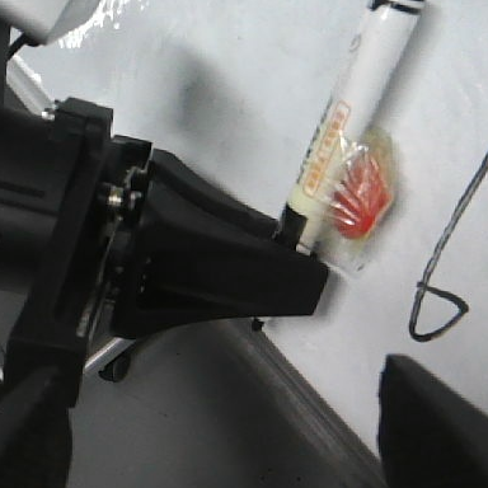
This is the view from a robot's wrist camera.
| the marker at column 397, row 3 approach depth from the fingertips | 10.9 cm |
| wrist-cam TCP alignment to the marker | Right 5.5 cm, up 7.1 cm |
